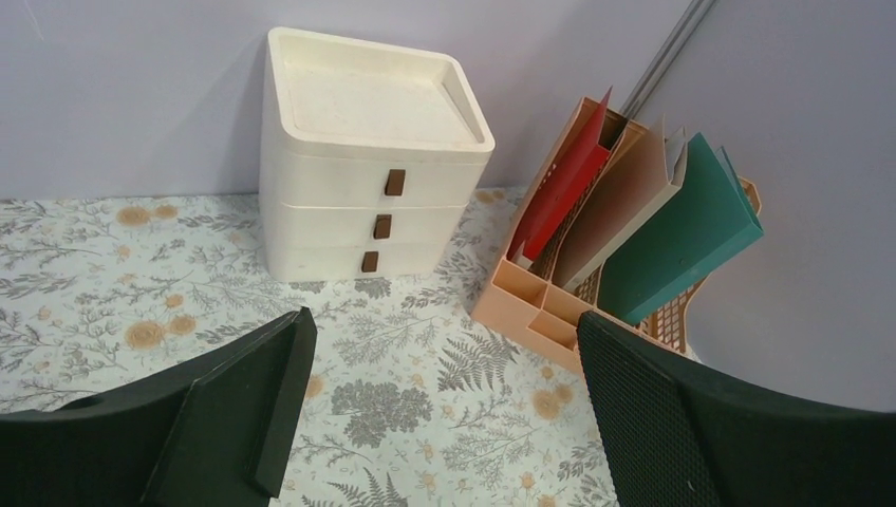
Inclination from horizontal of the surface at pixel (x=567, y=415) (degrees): 0°
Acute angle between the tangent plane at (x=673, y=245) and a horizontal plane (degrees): 83°
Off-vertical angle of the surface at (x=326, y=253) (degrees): 1°
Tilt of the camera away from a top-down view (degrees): 47°
